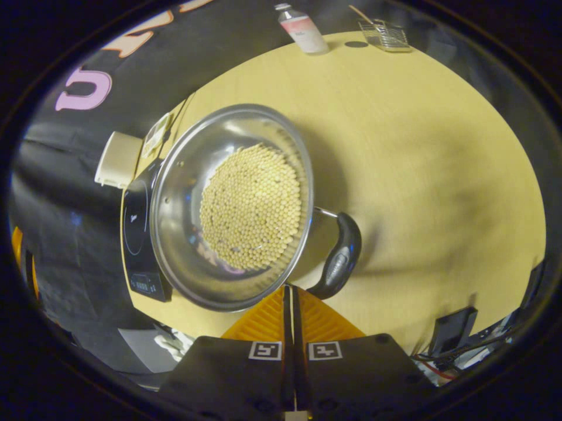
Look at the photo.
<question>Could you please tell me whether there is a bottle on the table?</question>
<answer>Yes, there is.</answer>
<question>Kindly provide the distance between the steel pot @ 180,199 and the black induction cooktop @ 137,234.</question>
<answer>20.7 centimeters</answer>
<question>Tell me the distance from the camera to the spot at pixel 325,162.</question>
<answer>22.6 centimeters</answer>
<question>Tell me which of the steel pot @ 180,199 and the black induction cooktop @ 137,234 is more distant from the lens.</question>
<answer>The black induction cooktop</answer>
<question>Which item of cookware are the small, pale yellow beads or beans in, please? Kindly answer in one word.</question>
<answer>Pot</answer>
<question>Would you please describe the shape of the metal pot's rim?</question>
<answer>The rim of the pot is round.</answer>
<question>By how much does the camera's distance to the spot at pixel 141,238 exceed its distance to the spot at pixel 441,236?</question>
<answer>19.7 centimeters</answer>
